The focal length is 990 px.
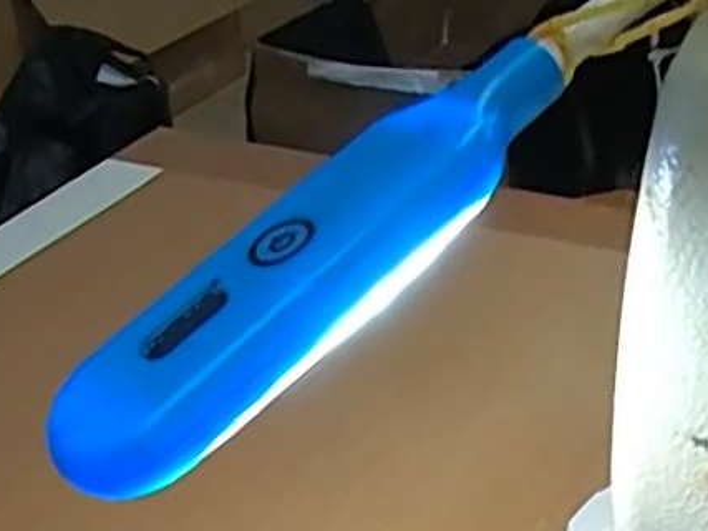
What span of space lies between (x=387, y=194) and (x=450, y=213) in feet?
0.033

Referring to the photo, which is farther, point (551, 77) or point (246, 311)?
point (551, 77)

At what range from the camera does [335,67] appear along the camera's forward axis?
1.345 metres

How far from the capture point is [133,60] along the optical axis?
1476 millimetres

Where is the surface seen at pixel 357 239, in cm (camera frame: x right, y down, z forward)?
(0.0, -0.4, 14.5)

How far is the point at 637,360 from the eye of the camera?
0.563ft

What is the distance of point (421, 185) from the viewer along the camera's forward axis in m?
0.149

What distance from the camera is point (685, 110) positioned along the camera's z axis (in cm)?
14.9

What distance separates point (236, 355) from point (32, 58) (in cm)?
136.3

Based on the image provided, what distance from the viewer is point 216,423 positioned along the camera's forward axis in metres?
0.134

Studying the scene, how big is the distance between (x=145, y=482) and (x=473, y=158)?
6.8 centimetres

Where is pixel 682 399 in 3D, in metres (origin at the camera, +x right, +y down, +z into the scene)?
(0.055, 0.022, 0.167)

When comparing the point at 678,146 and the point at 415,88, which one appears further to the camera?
the point at 415,88

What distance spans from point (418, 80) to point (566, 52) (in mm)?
1227

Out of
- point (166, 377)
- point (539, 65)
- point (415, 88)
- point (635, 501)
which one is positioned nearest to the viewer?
point (166, 377)

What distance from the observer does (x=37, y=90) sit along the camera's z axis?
1.389 m

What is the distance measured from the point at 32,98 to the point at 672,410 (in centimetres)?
135.4

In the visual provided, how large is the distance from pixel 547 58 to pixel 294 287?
6.2 centimetres

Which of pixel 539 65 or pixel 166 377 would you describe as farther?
pixel 539 65

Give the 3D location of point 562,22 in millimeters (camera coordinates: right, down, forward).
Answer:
(35, -41, 168)

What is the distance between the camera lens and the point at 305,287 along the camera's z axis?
0.142 metres

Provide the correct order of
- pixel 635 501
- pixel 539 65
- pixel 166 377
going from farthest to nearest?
pixel 635 501 → pixel 539 65 → pixel 166 377

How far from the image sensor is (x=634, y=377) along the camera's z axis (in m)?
0.174
